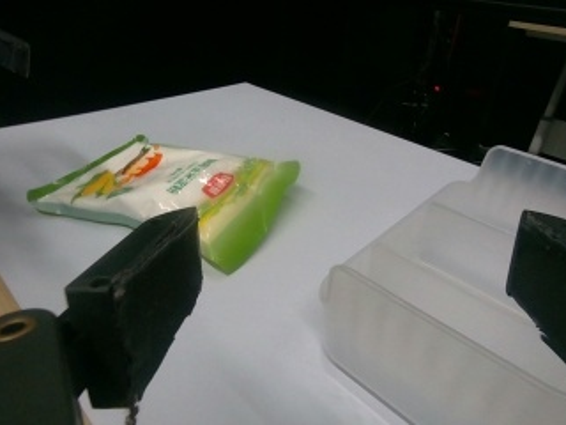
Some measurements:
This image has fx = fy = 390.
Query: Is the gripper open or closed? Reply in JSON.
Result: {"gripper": "open"}
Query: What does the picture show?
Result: A robot gripper's dark fingers are over a white table holding a green and white packet and a translucent plastic container.
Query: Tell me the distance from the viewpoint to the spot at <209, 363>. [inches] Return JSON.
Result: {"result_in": 9.7}
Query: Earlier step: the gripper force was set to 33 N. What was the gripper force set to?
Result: The gripper force was set to 33 N.
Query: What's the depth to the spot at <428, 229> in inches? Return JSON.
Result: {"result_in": 12.2}
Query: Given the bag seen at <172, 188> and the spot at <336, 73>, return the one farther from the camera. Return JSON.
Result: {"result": "spot at <336, 73>"}
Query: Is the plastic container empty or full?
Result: The plastic container looks empty.
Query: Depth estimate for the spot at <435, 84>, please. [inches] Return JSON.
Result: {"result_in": 77.0}
